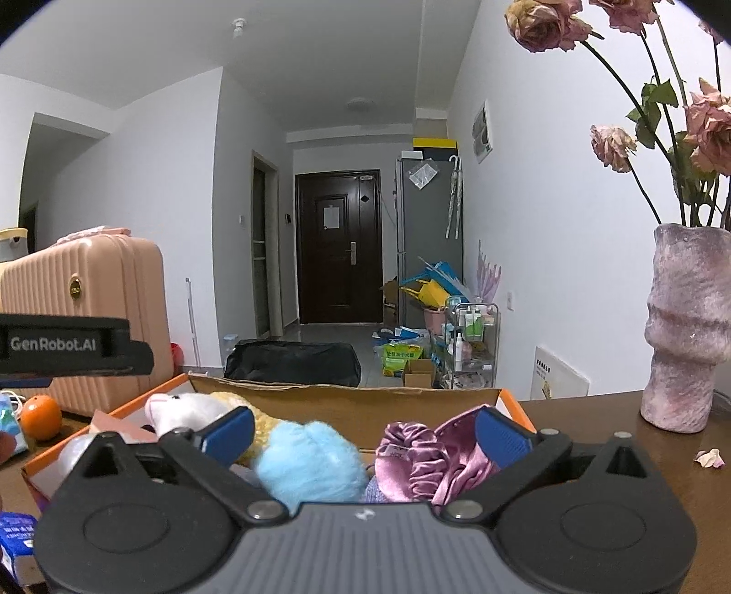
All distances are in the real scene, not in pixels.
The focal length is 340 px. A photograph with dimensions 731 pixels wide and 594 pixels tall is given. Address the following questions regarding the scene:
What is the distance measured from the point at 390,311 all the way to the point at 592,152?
3741mm

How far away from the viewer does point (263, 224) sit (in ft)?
12.383

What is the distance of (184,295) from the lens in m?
2.531

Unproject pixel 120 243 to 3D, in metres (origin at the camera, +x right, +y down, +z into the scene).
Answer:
(-0.303, -0.107, 0.328)

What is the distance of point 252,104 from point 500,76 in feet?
8.632

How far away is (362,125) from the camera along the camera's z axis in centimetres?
392.9

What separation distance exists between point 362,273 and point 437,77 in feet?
9.173

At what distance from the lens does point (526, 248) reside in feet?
4.479

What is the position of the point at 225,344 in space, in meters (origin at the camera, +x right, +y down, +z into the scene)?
(-1.197, 0.126, 2.724)

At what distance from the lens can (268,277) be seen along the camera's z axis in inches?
153.24

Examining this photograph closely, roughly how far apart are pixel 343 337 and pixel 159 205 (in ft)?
8.410

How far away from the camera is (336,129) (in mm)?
3967

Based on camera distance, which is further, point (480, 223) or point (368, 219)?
point (368, 219)

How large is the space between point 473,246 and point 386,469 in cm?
246.7

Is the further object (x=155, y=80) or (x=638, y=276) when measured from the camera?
(x=155, y=80)

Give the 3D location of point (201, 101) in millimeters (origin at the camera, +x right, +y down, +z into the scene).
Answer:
(-1409, -1950, 2166)

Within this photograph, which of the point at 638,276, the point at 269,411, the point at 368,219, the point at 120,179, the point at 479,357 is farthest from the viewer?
the point at 368,219

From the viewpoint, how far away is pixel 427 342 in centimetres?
258.4

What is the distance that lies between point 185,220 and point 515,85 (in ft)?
8.223

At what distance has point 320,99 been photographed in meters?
3.129

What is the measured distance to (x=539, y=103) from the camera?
3.227 feet

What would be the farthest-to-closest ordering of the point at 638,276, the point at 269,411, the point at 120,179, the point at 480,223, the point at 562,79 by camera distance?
the point at 120,179
the point at 480,223
the point at 562,79
the point at 638,276
the point at 269,411
